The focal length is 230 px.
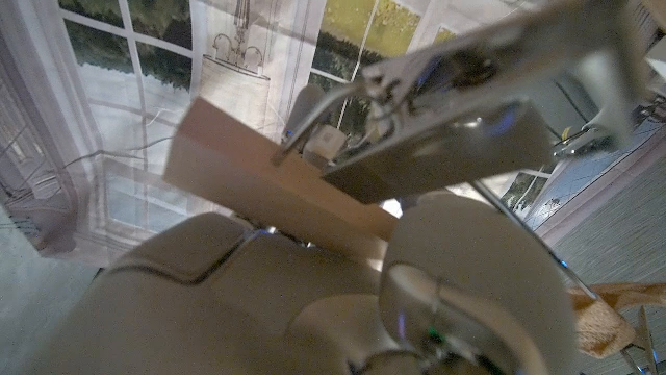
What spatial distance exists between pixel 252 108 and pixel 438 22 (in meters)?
0.350

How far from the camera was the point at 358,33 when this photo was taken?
0.382 meters

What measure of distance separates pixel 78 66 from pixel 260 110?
11.22 inches

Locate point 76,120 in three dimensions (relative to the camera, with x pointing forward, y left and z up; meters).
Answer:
(0.425, 0.479, 0.128)

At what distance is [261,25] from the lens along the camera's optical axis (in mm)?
358

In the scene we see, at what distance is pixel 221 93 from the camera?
0.404m

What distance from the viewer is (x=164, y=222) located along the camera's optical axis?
0.525 meters

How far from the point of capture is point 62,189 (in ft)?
1.650

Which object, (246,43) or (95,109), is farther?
(95,109)

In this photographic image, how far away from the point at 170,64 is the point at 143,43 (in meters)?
0.040

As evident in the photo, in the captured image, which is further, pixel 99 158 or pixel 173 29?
pixel 99 158

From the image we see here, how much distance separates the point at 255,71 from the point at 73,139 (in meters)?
0.384

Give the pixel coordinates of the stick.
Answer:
(273, 190)

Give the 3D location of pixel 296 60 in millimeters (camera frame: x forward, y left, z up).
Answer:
(389, 69, 209)

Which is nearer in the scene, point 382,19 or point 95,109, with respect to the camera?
point 382,19

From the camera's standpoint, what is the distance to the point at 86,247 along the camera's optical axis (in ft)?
1.837

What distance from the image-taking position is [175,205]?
51.0 cm

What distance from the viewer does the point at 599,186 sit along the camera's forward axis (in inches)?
28.68
